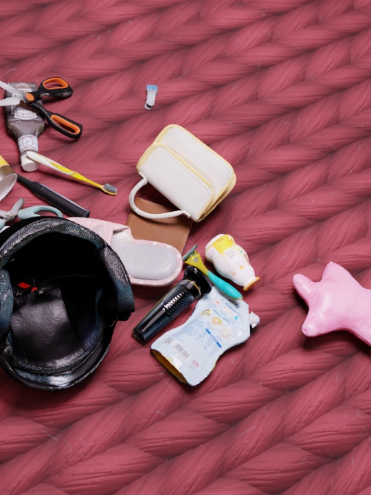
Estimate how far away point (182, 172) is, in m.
1.129
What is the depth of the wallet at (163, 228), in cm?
119.6
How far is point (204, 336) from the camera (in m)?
1.085
